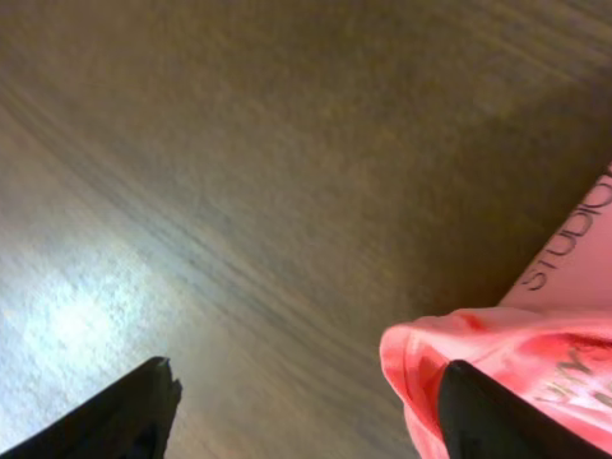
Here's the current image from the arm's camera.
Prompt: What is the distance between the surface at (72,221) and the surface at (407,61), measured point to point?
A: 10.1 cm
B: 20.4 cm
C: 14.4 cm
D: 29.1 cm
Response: B: 20.4 cm

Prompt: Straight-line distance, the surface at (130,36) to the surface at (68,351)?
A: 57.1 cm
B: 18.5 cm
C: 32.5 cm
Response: B: 18.5 cm

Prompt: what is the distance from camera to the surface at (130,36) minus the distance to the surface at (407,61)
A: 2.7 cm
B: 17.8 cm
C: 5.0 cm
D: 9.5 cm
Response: C: 5.0 cm

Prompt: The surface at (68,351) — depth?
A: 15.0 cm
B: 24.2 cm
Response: B: 24.2 cm

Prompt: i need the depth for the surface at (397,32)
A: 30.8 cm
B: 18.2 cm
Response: B: 18.2 cm

